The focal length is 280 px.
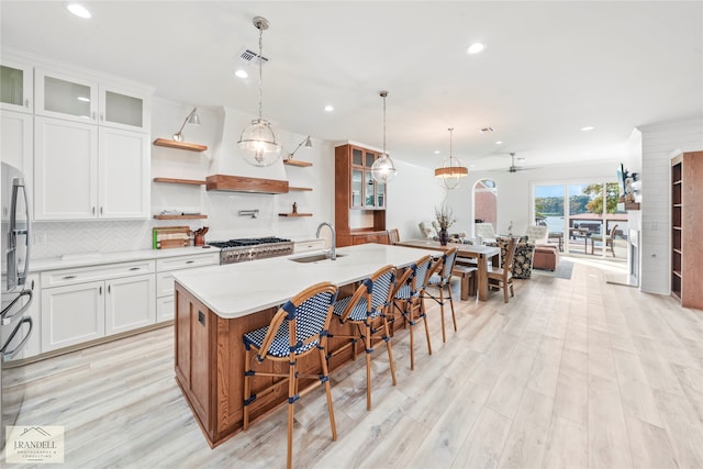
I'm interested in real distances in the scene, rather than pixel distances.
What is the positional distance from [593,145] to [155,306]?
8.43 meters

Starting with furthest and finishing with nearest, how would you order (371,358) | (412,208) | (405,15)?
(412,208) → (371,358) → (405,15)

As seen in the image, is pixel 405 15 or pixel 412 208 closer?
pixel 405 15

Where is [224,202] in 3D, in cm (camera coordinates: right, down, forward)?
(-193, -48, 418)

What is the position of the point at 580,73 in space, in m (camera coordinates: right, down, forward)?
(2.37, -1.67, 2.85)

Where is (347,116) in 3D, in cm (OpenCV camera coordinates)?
(-6, -177, 415)

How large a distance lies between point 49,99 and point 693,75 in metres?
6.52

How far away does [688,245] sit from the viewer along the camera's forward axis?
3842 millimetres

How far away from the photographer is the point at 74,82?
275 cm

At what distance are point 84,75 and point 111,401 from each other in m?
3.08

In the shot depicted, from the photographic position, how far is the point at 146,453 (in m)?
1.56

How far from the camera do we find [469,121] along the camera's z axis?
4320mm

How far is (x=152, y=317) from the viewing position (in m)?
3.04

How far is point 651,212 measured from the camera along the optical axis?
457 centimetres

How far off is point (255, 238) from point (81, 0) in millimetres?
3053

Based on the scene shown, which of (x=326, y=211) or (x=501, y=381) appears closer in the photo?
(x=501, y=381)

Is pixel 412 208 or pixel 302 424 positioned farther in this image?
pixel 412 208

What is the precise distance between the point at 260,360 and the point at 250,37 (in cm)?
250

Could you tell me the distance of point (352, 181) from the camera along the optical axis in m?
5.54

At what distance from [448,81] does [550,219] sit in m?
7.67

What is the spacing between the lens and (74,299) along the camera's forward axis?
102 inches

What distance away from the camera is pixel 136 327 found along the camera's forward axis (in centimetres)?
294

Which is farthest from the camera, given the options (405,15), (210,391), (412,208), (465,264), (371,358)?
(412,208)
